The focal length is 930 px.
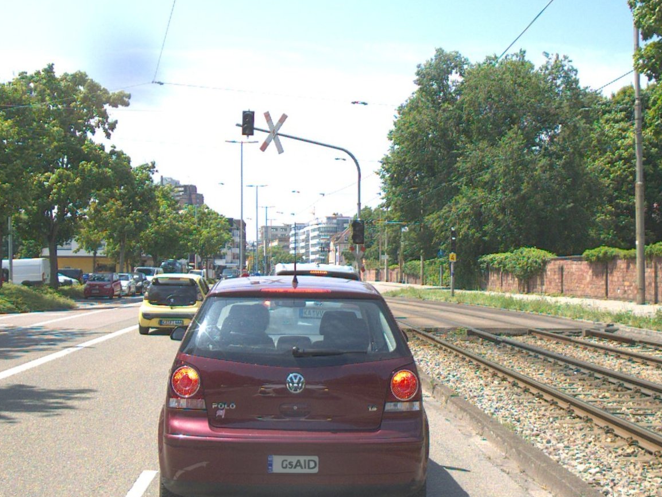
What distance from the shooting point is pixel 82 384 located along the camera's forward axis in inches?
488

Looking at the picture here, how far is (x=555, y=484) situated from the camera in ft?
22.8

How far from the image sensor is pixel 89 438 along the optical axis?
835 centimetres

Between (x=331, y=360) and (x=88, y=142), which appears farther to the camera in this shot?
(x=88, y=142)

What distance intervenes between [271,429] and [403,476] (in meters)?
0.77

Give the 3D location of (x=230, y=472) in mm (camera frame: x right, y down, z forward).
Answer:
(-558, 1180, 5089)

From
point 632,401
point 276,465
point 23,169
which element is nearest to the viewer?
point 276,465

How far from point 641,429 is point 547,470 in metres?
2.14

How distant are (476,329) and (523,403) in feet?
41.2

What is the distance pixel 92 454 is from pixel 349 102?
59.7 feet

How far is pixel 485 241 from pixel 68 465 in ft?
216

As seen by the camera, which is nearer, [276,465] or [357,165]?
[276,465]

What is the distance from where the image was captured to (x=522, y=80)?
231ft

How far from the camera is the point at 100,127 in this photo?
169 ft

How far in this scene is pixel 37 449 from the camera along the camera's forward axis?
7737mm

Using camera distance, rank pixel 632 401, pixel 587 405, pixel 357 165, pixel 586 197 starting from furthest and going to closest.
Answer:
pixel 586 197
pixel 357 165
pixel 632 401
pixel 587 405

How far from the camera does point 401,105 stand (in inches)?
2985

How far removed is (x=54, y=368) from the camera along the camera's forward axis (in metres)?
14.1

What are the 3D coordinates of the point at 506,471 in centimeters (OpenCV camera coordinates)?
(140, 169, 741)

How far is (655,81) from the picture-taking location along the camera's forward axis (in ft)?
92.1

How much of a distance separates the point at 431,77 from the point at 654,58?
45999 millimetres

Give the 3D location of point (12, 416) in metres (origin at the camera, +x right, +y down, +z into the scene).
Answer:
(-3.30, 1.66, 9.47)

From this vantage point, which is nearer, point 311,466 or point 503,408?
point 311,466
